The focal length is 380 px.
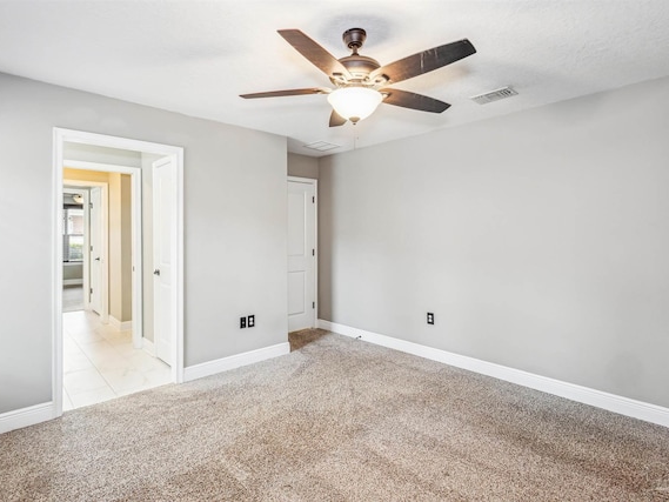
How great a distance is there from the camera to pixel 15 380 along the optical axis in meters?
2.62

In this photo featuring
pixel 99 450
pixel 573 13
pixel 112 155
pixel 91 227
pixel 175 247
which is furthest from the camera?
pixel 91 227

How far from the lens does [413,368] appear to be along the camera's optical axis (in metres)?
3.84

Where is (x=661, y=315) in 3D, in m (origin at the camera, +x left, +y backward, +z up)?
(-2.34, -2.75, -0.46)

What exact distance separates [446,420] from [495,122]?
2.67 metres

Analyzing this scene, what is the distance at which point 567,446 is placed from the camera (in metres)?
2.46

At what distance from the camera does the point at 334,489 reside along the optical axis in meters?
2.01

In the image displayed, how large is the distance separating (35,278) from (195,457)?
1.73 metres

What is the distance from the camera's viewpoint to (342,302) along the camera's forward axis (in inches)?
202

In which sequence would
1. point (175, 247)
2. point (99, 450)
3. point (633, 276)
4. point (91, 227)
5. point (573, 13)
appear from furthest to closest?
point (91, 227) > point (175, 247) > point (633, 276) > point (99, 450) > point (573, 13)

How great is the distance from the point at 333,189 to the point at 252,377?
2717 millimetres

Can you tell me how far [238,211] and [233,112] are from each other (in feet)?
3.18

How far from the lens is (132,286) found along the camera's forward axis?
494cm

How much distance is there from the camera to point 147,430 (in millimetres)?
2610

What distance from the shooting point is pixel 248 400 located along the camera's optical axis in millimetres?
3090

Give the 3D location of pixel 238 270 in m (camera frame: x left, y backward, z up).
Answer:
(0.99, -3.89, -0.21)

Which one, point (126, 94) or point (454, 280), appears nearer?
point (126, 94)

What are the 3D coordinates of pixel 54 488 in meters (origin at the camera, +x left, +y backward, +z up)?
(1.49, -2.01, -1.27)

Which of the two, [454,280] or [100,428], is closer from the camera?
[100,428]

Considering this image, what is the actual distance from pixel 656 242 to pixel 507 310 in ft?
4.07

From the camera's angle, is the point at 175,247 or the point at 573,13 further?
the point at 175,247

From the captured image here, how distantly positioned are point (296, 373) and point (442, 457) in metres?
1.71

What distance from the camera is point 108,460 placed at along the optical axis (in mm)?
2262
